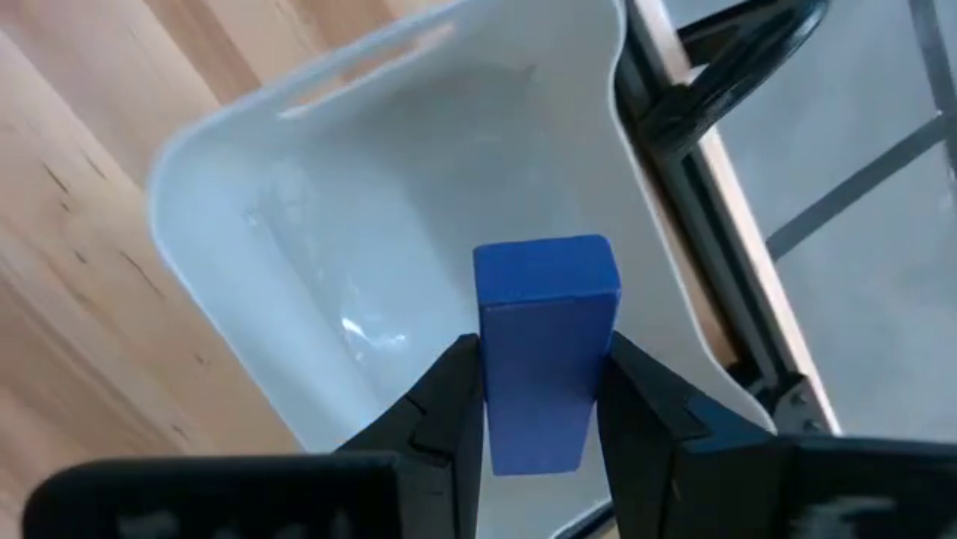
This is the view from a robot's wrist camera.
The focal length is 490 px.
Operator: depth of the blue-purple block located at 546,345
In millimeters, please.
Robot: about 88 mm
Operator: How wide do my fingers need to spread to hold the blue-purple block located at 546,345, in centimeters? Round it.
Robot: about 2 cm
